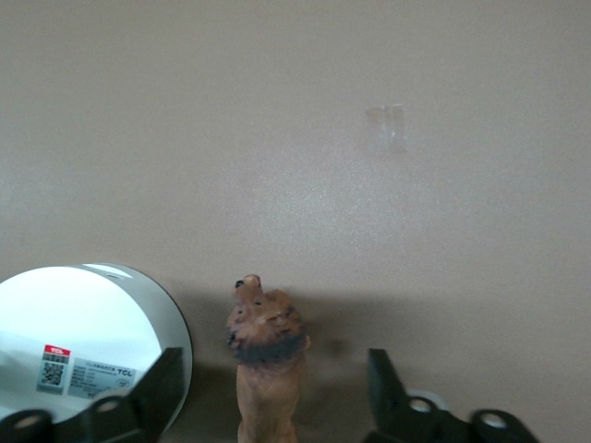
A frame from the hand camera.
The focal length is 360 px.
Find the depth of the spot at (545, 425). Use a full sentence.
The camera's distance to the spot at (545, 425) comes out to 198 mm.
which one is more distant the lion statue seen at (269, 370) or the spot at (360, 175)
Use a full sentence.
Of the lion statue seen at (269, 370) and the spot at (360, 175), the one with the larger depth is the spot at (360, 175).
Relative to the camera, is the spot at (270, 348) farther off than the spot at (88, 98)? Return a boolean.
false
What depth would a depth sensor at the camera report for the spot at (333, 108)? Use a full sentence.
The spot at (333, 108) sits 216 mm from the camera.
